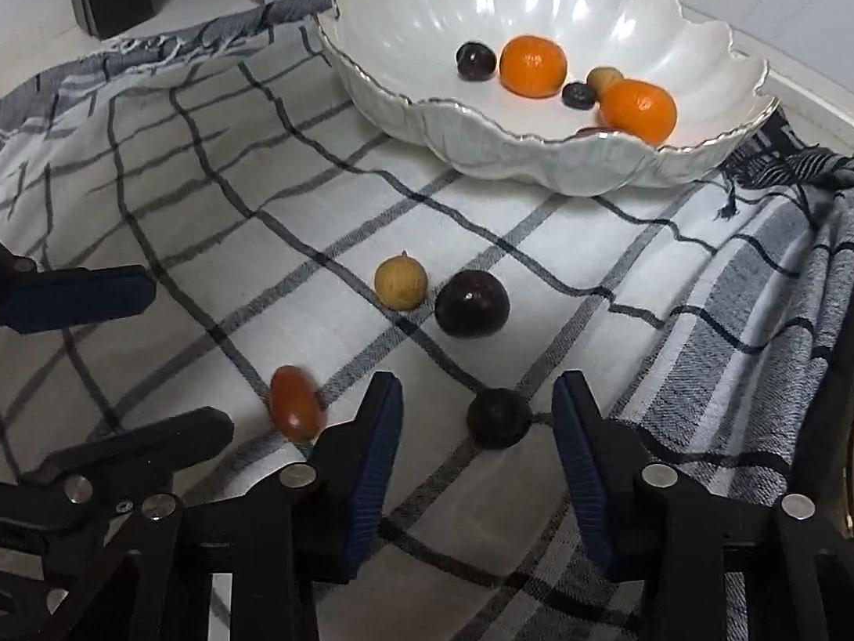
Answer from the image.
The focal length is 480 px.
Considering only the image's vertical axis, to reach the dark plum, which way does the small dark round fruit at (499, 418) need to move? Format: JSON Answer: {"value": "up"}
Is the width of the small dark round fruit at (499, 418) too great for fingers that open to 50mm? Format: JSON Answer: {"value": false}
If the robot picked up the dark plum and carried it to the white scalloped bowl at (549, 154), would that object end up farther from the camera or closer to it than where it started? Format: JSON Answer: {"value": "closer"}
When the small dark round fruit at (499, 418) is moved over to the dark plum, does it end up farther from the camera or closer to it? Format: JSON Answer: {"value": "farther"}
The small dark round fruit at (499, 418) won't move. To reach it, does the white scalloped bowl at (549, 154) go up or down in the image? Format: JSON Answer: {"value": "down"}
